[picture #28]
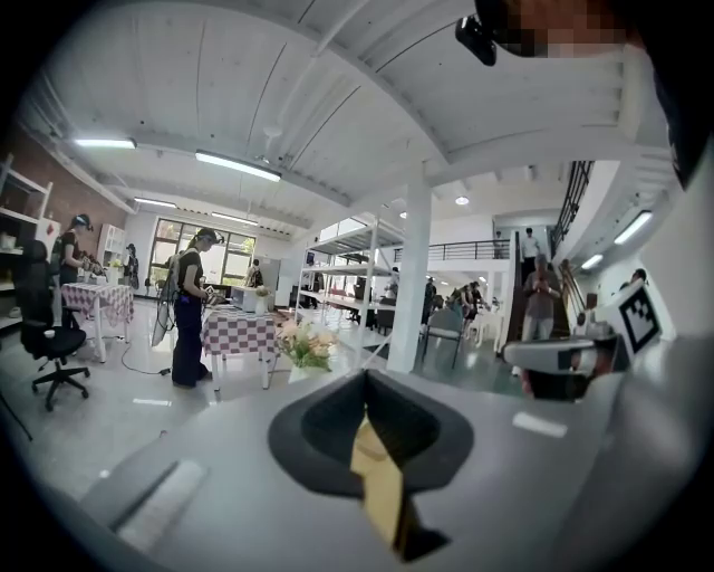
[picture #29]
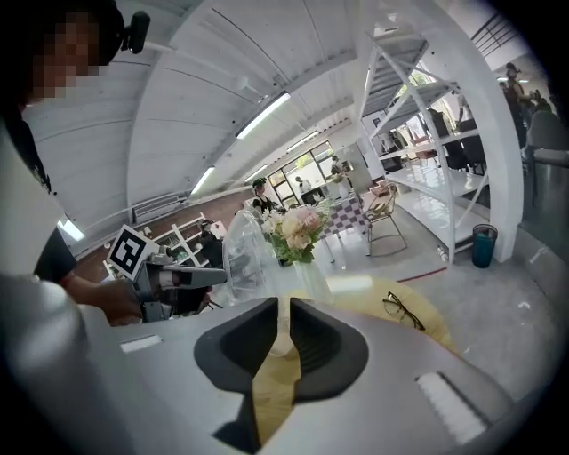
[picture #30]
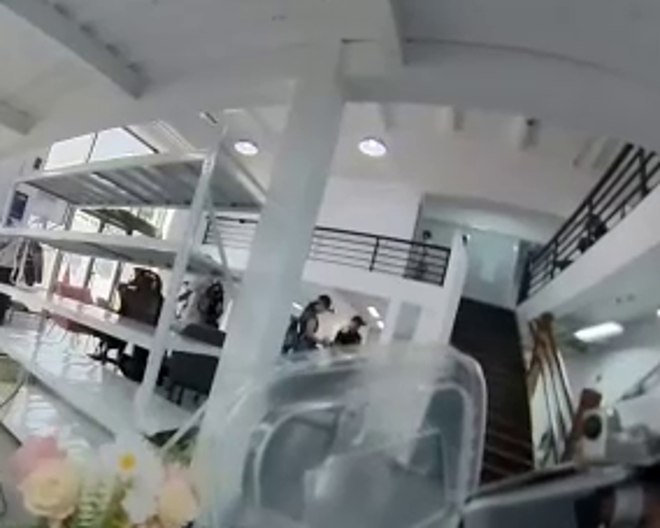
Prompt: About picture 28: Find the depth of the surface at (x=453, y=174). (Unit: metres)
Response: 1.61 metres.

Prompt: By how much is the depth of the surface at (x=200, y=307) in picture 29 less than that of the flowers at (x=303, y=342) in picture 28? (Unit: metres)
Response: 0.22 metres.

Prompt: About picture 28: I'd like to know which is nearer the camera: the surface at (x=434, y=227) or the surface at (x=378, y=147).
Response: The surface at (x=378, y=147).

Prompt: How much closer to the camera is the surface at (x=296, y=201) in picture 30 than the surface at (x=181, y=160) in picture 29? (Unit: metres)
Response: 0.44 metres.

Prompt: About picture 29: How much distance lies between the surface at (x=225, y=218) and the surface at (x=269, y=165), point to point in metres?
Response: 2.58 metres.

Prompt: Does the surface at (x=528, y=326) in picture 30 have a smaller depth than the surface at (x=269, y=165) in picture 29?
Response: No.

